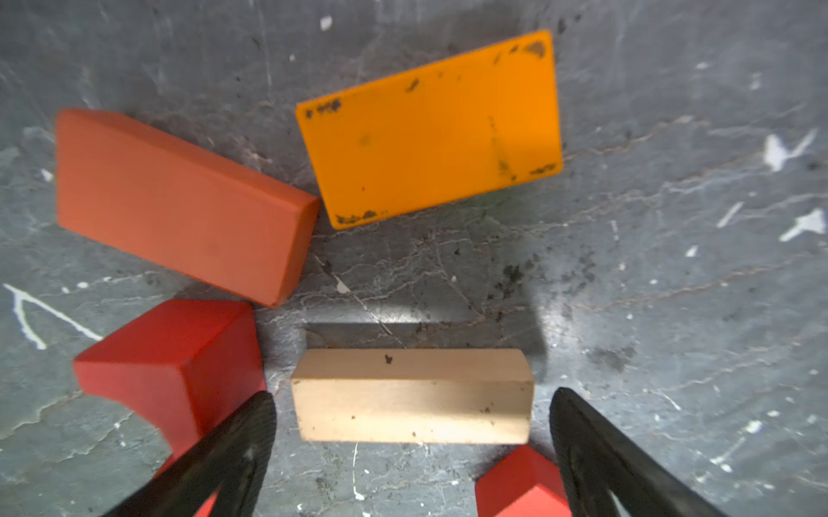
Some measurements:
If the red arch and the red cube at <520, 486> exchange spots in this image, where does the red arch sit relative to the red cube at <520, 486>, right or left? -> right
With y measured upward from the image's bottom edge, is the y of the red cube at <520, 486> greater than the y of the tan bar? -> no
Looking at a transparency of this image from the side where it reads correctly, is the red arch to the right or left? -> left
